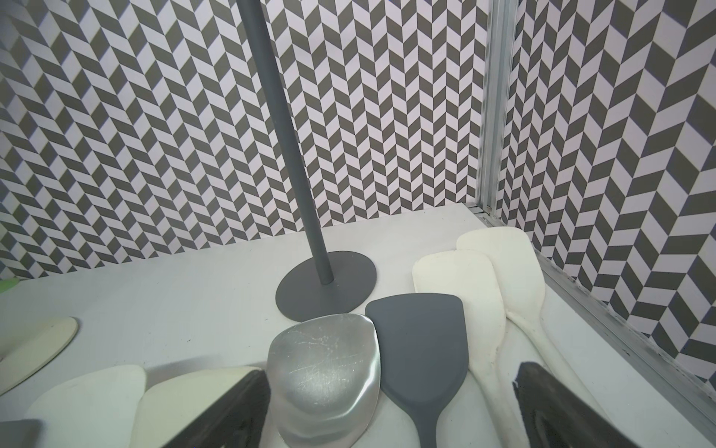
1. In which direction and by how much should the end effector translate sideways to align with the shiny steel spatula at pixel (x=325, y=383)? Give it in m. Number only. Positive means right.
-0.04
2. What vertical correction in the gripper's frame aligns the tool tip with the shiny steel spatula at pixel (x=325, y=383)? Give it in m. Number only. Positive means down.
0.09
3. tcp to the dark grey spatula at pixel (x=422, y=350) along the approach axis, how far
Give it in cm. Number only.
8
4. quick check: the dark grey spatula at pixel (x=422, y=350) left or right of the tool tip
right
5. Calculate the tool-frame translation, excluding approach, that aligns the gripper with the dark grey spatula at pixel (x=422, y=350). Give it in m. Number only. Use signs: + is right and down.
[0.04, 0.08]
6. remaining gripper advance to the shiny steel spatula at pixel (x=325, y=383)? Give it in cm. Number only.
6
